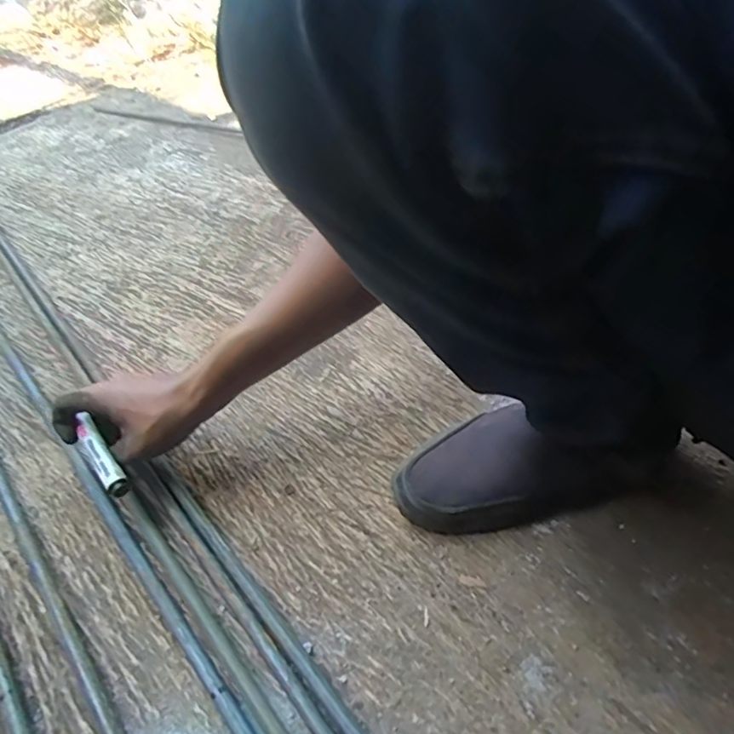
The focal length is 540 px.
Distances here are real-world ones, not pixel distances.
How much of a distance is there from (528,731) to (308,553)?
19.7cm

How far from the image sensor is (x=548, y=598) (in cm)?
40.9

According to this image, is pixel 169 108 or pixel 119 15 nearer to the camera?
pixel 169 108

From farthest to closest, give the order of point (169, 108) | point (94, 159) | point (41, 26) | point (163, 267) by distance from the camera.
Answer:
point (41, 26), point (169, 108), point (94, 159), point (163, 267)

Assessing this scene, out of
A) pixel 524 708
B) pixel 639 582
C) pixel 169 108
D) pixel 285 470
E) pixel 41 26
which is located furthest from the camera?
pixel 41 26

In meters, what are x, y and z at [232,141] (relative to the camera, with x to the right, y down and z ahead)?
(-0.271, -0.456, 1.088)

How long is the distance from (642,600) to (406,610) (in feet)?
0.583

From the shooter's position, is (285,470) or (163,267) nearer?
(285,470)

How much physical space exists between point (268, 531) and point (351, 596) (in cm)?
9.0

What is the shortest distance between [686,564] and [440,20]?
44.2cm

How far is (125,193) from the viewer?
954mm

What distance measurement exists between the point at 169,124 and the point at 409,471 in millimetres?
1075

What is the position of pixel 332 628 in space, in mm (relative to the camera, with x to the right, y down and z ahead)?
(-25, 193, 397)

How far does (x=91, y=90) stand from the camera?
1427 millimetres

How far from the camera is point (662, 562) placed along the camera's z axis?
0.425 m

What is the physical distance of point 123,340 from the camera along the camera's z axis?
0.646 meters

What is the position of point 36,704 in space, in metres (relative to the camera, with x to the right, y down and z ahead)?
(-0.223, 0.228, 0.364)

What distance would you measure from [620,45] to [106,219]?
90.1 cm

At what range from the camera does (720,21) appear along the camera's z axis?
0.146 metres

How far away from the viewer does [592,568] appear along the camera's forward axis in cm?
42.5

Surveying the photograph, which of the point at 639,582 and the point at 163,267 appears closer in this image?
the point at 639,582

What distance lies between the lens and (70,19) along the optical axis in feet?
5.997

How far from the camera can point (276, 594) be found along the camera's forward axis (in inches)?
16.37
